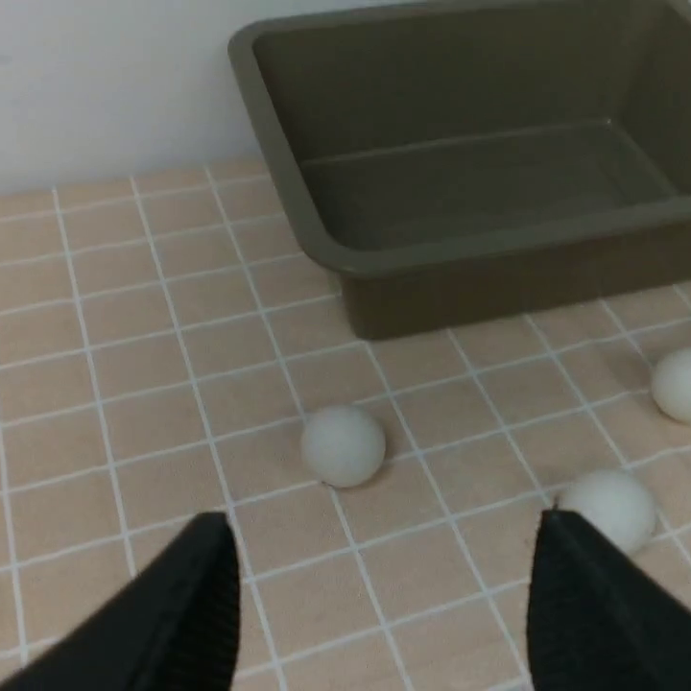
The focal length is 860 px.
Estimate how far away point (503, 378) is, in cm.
46.5
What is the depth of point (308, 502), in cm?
40.8
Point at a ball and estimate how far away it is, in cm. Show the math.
Pixel: (342, 435)
Endpoints: (300, 447), (385, 447)
Apparent size = 385 - 300 = 85 px
Physical size ~ 3.9 cm
Distance from the camera = focal length * physical size / apparent size = 860 * 3.9 / 85 = 39.5 cm
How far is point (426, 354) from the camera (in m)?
0.47
